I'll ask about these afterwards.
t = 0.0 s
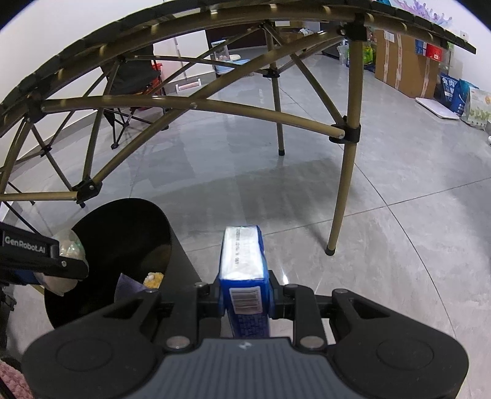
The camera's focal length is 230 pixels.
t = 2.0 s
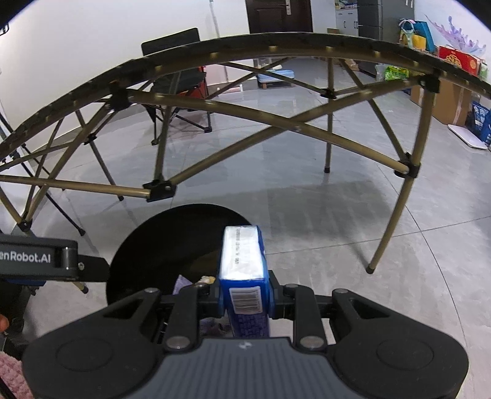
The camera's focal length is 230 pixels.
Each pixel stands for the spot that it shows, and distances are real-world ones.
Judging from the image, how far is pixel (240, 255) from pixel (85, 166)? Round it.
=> 151 cm
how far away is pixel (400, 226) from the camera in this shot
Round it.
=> 59 cm
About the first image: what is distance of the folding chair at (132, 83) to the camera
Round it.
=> 101 cm
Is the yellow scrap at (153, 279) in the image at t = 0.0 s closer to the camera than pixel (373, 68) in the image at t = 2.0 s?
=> Yes
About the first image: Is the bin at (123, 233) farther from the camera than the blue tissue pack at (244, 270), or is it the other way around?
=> The bin
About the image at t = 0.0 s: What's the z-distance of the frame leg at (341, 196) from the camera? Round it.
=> 37 cm
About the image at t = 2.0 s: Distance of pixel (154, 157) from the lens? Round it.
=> 104 cm
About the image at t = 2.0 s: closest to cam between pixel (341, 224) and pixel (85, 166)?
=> Pixel (341, 224)
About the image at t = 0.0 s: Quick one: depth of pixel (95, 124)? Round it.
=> 33 cm
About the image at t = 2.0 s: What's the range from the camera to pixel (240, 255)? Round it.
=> 12 cm
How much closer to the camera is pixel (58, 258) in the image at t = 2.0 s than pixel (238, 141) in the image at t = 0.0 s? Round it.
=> 80 cm
